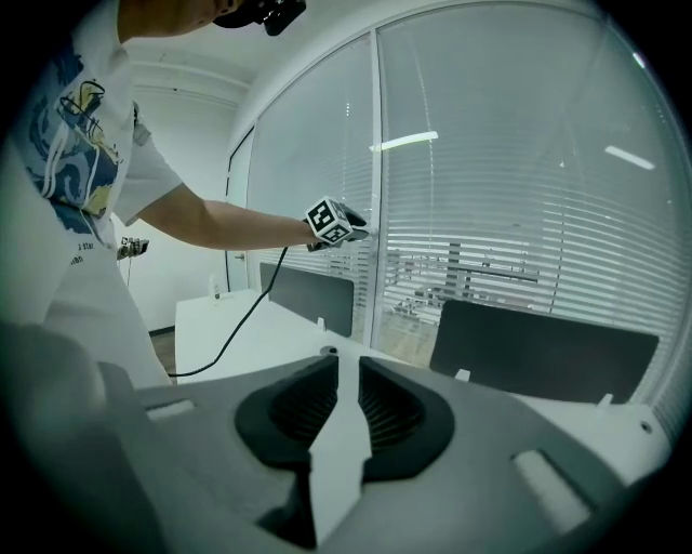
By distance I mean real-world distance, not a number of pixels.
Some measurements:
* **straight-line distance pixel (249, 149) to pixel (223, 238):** 153.3 cm
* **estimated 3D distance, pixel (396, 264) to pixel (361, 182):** 31.9 cm
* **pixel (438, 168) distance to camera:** 38.8 cm
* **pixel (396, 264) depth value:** 51.0 cm
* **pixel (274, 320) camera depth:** 74.3 cm
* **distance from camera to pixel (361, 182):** 54.1 cm
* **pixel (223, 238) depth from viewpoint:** 26.4 cm
